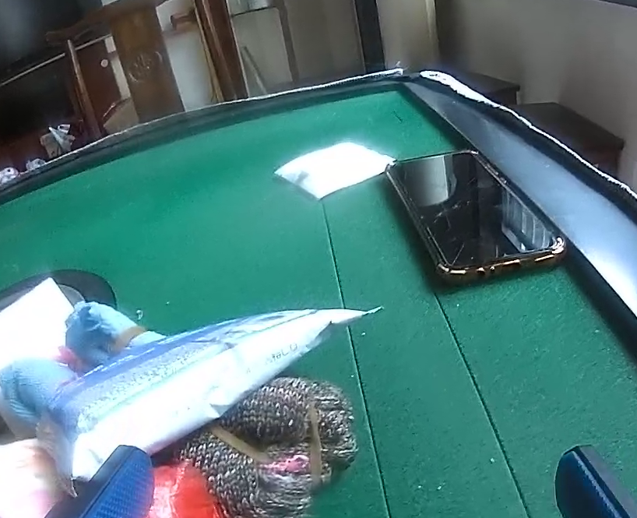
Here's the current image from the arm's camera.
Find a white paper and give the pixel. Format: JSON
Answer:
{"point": [336, 170]}
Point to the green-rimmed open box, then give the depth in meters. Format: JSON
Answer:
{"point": null, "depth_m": null}
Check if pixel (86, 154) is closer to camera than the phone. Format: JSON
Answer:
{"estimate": false}
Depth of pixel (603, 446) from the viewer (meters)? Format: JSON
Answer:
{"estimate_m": 0.145}
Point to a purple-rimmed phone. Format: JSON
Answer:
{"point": null}
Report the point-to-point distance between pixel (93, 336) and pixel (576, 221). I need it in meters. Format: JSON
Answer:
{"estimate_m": 0.264}
